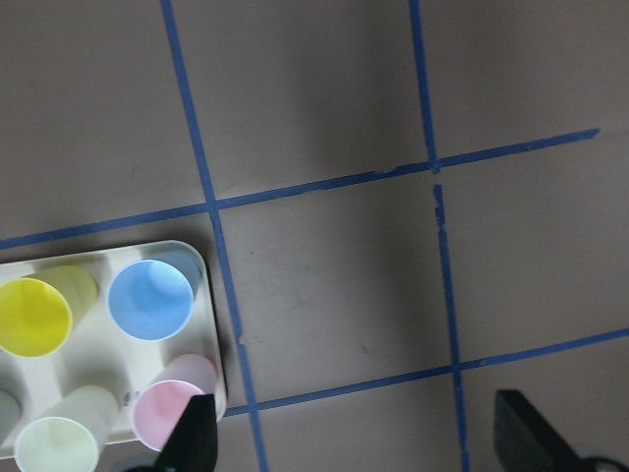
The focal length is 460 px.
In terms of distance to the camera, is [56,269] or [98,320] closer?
[56,269]

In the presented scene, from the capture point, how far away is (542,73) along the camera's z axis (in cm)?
47.8

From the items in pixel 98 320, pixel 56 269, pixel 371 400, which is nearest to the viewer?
pixel 56 269

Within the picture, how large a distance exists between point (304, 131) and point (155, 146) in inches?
6.03

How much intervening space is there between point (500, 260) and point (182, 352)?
0.373m

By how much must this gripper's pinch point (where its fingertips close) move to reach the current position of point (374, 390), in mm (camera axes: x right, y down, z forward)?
(56, 123, 378)

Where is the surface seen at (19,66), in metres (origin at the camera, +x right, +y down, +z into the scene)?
(-0.292, -0.168, 0.445)

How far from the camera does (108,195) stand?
475 millimetres

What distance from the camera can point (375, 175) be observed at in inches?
19.24

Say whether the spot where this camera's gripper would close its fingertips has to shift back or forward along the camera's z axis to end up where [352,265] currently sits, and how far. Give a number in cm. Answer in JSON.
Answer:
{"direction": "forward", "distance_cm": 34.6}

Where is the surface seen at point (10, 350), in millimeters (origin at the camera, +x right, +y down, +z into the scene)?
(-281, 103, 415)

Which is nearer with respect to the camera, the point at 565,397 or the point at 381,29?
the point at 381,29

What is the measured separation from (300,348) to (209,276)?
13.1 cm

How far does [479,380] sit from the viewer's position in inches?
21.40

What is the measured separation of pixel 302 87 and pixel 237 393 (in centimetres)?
34.9

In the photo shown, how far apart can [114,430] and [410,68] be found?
0.512 meters

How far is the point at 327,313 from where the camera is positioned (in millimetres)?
516

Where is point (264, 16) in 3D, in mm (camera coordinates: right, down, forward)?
(-52, -219, 450)

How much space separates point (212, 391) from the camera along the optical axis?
0.462 m

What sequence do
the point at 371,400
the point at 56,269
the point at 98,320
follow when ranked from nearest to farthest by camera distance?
1. the point at 56,269
2. the point at 98,320
3. the point at 371,400

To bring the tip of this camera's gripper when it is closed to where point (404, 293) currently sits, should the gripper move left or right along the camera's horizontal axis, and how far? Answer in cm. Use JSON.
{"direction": "right", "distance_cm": 8.6}

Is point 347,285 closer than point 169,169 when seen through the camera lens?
No

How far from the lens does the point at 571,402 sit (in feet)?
1.829

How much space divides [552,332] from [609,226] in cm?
13.8

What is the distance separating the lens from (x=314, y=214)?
493 millimetres

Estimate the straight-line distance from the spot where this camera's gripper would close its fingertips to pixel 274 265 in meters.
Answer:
0.347

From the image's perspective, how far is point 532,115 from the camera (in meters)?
0.486
